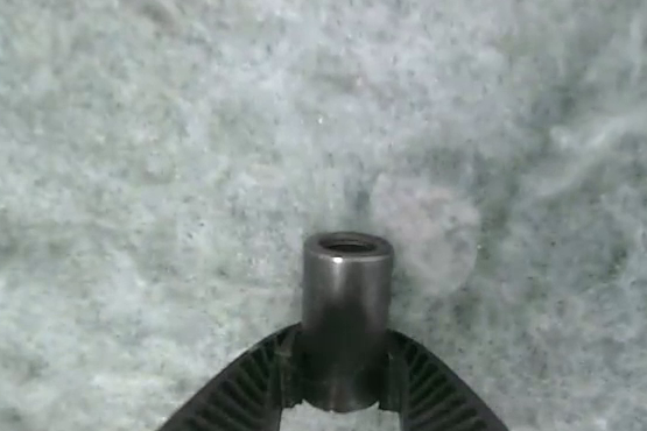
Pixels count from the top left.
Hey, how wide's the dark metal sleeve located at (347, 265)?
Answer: 1.8 cm
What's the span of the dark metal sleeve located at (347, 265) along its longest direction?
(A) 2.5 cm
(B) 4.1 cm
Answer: B
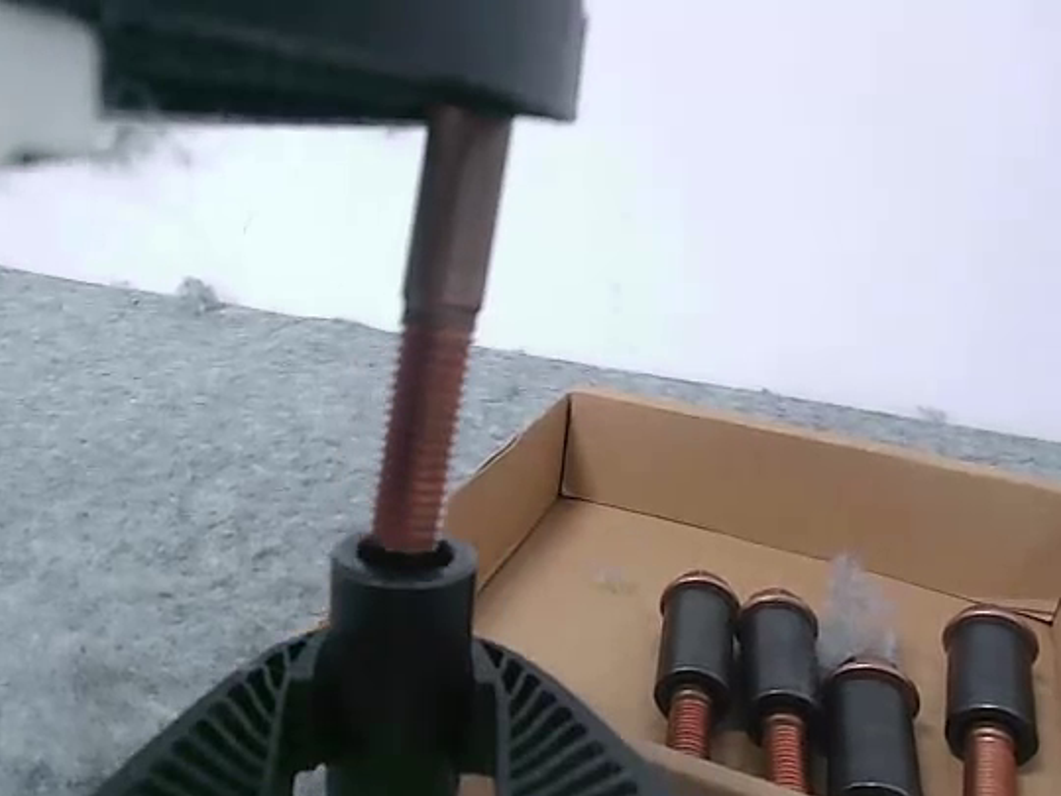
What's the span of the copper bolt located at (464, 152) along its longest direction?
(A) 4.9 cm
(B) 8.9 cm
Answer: A
